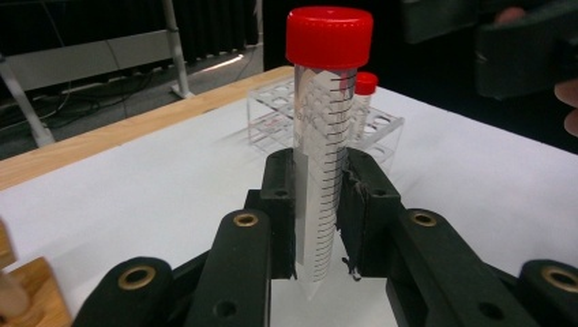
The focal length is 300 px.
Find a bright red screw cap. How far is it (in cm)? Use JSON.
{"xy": [327, 30], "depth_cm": 5.9}
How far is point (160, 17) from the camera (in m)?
1.92
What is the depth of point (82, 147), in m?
0.39
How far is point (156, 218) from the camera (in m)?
0.28
